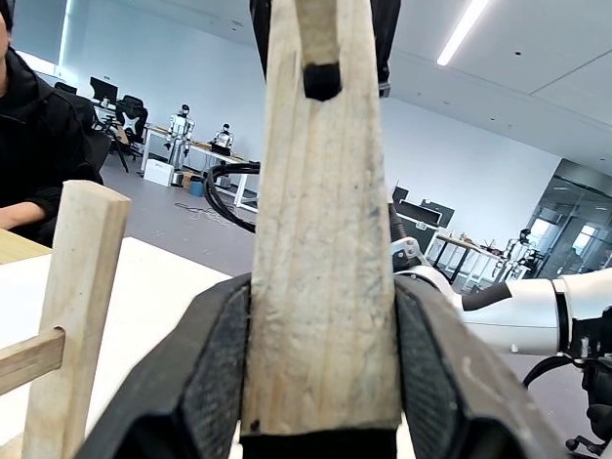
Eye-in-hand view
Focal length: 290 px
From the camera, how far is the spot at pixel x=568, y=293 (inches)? 10.9 inches
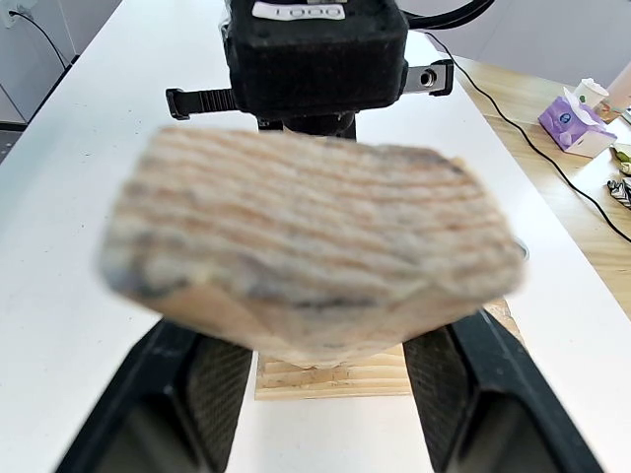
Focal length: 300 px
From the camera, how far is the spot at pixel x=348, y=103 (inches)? 4.1 inches
